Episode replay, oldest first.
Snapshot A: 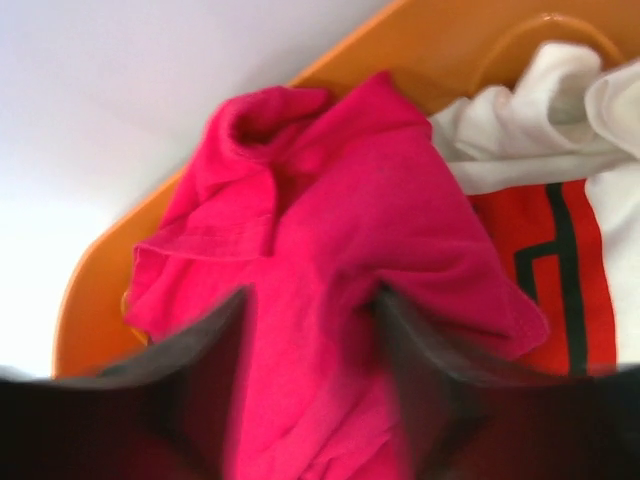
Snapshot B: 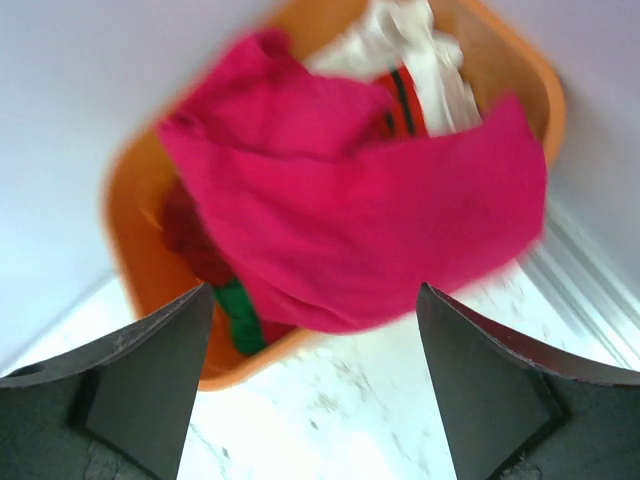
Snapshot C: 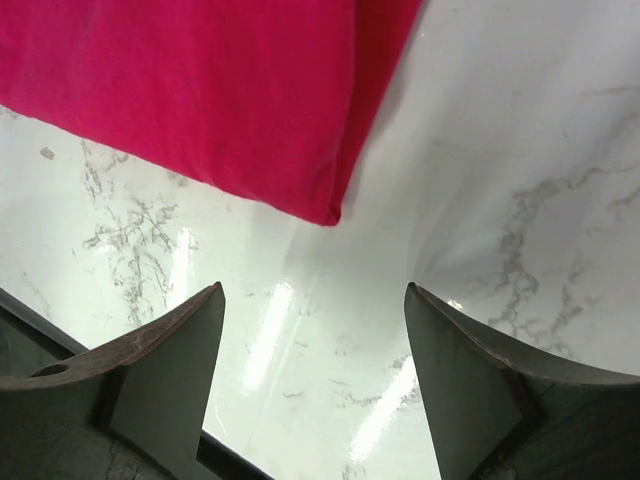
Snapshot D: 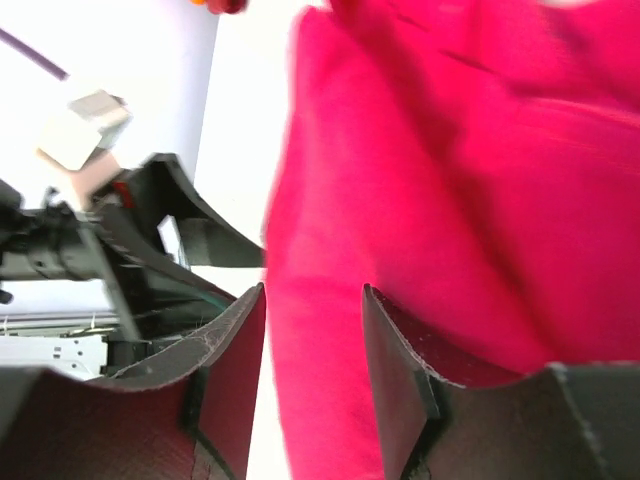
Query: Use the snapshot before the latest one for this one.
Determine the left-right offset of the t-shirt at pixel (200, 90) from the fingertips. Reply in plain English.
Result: 3.8cm to the left or so.
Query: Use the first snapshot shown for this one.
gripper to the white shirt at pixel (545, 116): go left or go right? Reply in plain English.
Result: Pretty sure it's right.
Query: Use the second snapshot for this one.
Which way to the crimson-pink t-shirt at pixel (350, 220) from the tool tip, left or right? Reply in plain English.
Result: The answer is right.
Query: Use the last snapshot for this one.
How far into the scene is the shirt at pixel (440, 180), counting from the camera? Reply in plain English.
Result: The depth is 14.1cm.
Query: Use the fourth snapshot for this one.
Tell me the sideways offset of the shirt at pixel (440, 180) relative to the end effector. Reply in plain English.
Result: Best guess: 4.6cm to the right.
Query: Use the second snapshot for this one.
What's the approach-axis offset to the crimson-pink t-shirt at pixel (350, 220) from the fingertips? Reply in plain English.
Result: Approximately 14.0cm.
